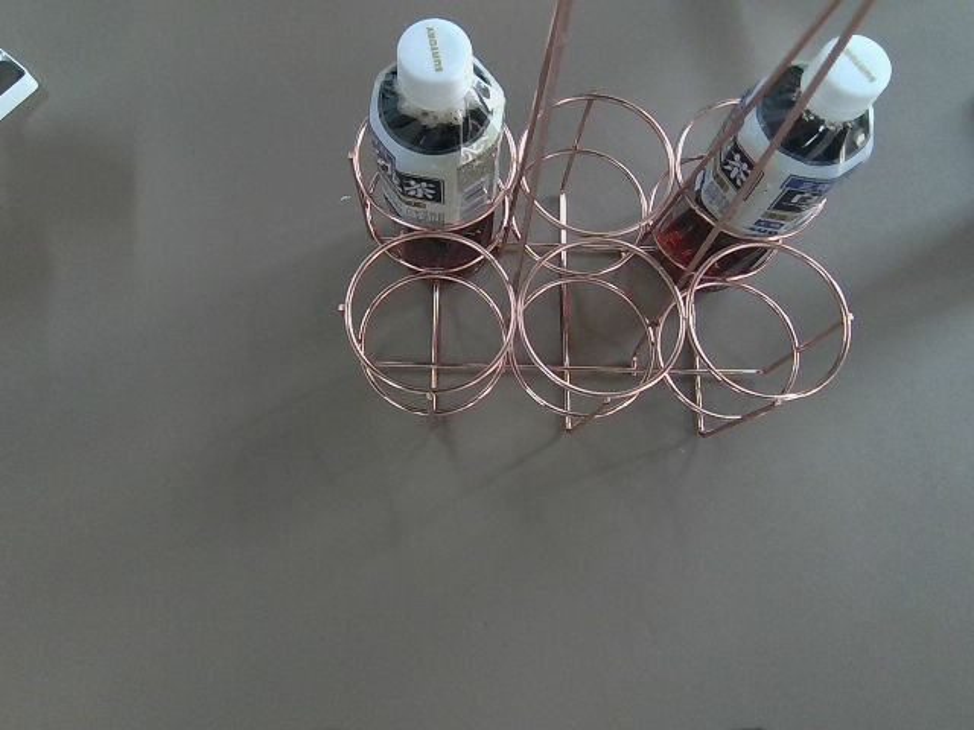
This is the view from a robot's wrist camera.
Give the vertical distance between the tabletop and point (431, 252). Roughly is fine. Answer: 0.07 m
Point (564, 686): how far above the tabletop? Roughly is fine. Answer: 0.00 m
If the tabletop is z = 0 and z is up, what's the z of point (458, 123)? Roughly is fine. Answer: 0.19 m
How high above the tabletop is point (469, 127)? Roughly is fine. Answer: 0.19 m
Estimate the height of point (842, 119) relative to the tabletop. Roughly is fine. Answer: 0.20 m
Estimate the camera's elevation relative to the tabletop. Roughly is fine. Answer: 0.46 m
